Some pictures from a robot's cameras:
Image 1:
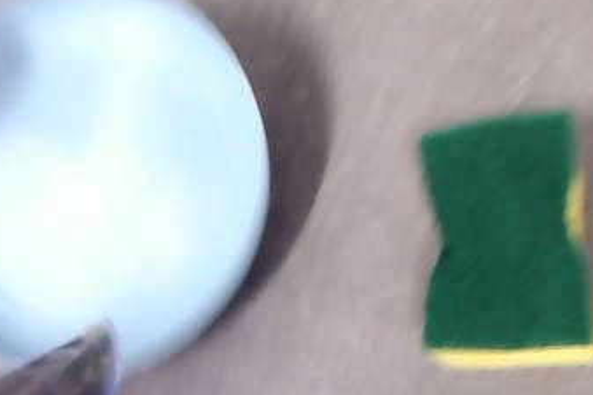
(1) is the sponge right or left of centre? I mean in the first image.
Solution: right
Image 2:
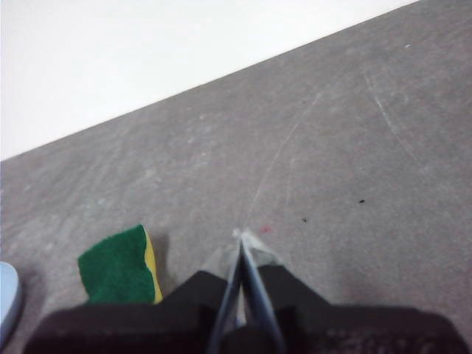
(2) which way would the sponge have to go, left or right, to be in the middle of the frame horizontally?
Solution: right
